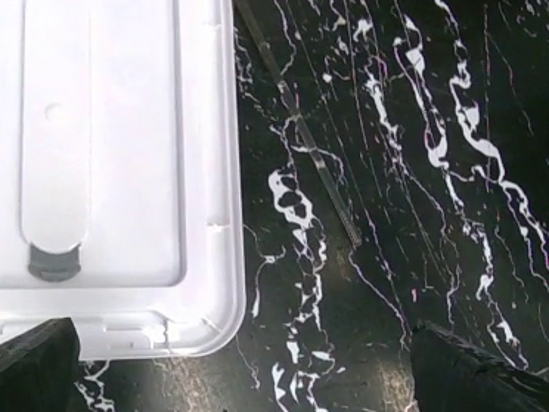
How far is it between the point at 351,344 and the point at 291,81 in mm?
186

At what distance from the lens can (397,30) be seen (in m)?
0.456

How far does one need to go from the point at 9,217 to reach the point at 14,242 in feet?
0.048

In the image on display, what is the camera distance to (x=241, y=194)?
37.8 cm

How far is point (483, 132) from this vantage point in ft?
1.515

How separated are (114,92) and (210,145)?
0.223ft

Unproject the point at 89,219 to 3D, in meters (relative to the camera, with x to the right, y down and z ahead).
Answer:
(-0.110, 0.008, 0.336)

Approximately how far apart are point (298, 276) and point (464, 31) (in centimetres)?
25.1

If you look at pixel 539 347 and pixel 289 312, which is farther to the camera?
pixel 539 347

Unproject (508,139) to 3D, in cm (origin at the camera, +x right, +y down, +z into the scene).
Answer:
(18.5, -5.2, 46.9)

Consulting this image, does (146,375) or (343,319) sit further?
(343,319)

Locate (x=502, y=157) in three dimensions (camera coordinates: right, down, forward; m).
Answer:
(0.178, -0.037, 0.463)

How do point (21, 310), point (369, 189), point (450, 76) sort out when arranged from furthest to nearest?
point (450, 76) → point (369, 189) → point (21, 310)

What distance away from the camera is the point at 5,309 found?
0.999 feet

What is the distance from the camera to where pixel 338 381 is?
14.57 inches

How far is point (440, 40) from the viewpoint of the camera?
469 mm

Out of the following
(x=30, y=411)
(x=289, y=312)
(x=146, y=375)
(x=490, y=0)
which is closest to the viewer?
(x=30, y=411)

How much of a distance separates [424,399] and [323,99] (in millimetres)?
307

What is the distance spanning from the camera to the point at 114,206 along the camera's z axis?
1.129ft

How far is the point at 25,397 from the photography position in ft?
0.363

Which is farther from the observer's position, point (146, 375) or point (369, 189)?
point (369, 189)

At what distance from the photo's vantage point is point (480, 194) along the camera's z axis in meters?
0.447

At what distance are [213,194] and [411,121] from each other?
169 mm
